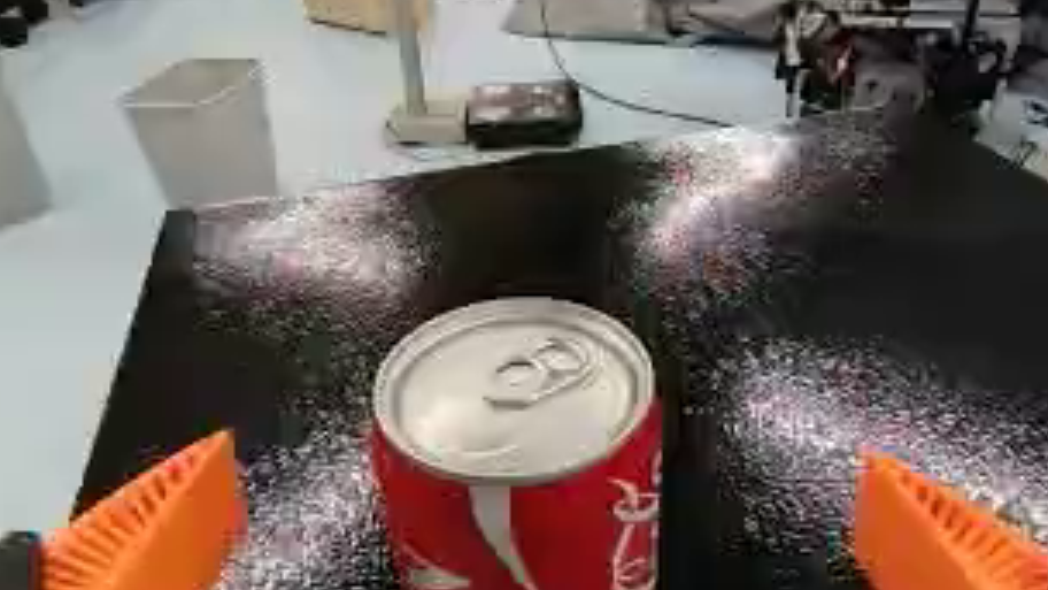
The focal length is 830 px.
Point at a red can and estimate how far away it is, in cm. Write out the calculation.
Pixel: (518, 415)
Edges: (391, 545), (656, 545)
Span in pixels = 656 - 391 = 265 px
Actual span: about 5.2 cm
Distance from the camera = focal length * actual span / span in pixels = 830 * 5.2 / 265 = 16.3 cm
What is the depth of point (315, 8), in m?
3.754
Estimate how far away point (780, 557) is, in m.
0.257
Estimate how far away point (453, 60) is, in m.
3.243
